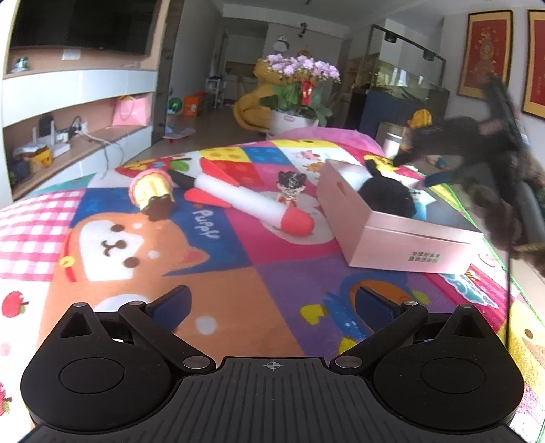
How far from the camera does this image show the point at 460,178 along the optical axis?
8.67 inches

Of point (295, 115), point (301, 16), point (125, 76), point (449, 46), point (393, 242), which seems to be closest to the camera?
point (393, 242)

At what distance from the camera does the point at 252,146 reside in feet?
1.90

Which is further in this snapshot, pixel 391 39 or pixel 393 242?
pixel 391 39

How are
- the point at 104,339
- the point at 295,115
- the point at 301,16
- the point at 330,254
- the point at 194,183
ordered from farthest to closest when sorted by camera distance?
the point at 301,16, the point at 295,115, the point at 194,183, the point at 330,254, the point at 104,339

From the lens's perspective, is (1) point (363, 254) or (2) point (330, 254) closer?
(1) point (363, 254)

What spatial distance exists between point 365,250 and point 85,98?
62.56 inches

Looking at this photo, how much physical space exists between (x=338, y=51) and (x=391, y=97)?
3.63 meters

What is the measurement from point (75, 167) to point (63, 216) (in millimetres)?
1243

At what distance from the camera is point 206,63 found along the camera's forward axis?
172.53 inches

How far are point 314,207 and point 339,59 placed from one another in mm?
5647

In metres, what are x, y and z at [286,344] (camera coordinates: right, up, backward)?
(0.010, -0.089, -0.173)

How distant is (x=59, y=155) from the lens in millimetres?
1078

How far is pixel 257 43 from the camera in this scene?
4847 mm

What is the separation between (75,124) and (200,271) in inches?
73.24

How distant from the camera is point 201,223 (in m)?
0.29

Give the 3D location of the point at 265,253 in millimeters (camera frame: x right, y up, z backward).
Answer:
(-7, -33, -267)

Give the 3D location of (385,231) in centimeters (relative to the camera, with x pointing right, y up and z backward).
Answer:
(11.3, -1.0, -24.2)

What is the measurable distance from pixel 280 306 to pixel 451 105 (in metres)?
2.90

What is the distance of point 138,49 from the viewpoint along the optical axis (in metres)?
1.56

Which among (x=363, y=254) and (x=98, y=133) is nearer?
(x=363, y=254)

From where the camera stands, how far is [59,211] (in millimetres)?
244

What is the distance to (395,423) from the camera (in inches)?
1.42
